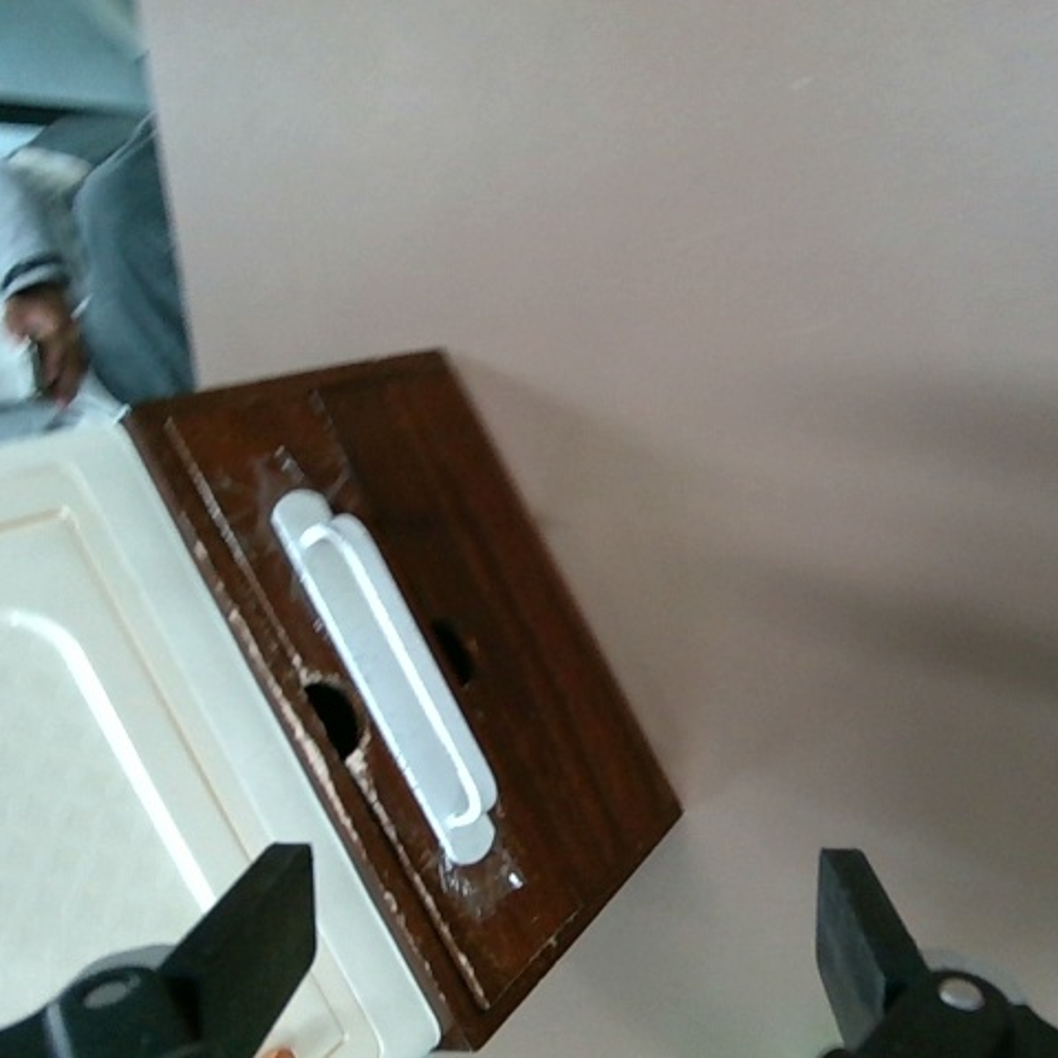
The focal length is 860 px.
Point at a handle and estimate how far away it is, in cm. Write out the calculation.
Position in the image: (344, 574)
Endpoints: (299, 490), (489, 847)
Size in the image = sqrt((489 - 299)^2 + (847 - 490)^2) = 404 px
Real size ≈ 20.9 cm
Distance from the camera = focal length * real size / size in the image = 860 * 20.9 / 404 = 44.5 cm
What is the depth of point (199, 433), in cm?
41.3
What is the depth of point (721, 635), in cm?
51.8
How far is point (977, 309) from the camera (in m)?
0.38
